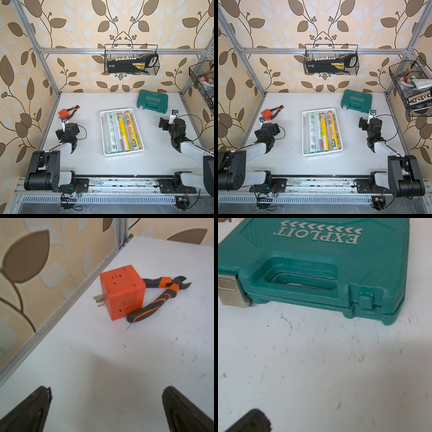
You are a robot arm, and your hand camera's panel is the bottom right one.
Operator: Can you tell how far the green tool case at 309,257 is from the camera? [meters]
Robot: Roughly 0.264 meters.
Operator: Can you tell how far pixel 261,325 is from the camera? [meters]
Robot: Roughly 0.289 meters.
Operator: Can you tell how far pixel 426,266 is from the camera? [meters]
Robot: Roughly 0.311 meters.
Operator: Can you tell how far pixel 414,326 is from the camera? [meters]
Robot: Roughly 0.257 meters.
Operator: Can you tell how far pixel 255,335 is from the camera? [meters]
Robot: Roughly 0.282 meters.
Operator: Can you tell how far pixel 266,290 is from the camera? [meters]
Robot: Roughly 0.266 meters.
